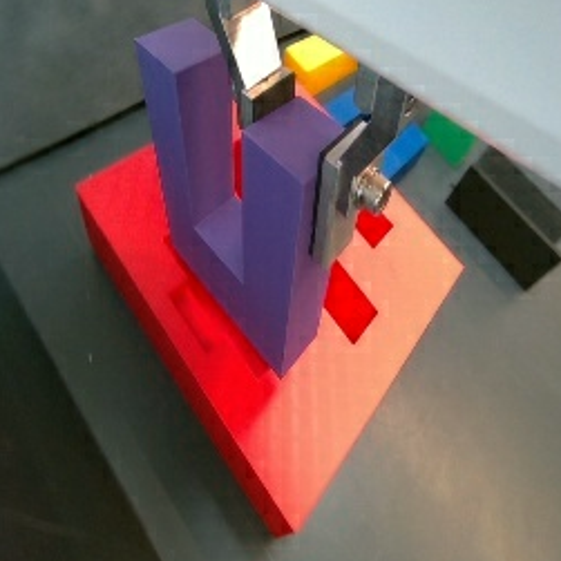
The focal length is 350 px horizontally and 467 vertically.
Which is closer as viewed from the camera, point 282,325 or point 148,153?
point 282,325

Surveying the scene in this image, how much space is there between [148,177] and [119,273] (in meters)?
0.060

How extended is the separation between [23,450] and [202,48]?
0.161 m

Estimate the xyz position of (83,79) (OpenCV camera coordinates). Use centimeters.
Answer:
(-18.7, -14.3, 32.7)

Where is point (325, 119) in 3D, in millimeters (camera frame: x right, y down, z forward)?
(17, -47, 135)

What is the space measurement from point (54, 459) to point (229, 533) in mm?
115

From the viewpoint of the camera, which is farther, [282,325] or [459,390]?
[459,390]

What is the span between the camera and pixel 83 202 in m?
0.246

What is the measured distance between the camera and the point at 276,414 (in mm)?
218

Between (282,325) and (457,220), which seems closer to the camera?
(282,325)

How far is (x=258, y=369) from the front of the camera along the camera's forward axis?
27.0 cm

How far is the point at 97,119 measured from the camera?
34.0 centimetres

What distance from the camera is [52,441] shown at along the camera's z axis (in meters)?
0.179

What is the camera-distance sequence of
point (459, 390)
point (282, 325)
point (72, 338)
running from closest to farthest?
1. point (282, 325)
2. point (72, 338)
3. point (459, 390)

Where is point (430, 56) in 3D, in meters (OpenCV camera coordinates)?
(0.028, -0.031, 0.065)

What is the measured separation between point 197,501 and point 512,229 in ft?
1.244

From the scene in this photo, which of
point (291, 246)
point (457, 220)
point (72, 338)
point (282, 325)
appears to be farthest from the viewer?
point (457, 220)

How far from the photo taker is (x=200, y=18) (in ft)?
1.316

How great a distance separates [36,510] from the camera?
0.145 m

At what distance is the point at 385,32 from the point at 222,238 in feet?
0.445

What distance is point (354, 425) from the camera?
0.747 ft

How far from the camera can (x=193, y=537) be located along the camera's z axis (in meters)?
0.225

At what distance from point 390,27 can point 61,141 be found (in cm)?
35.4
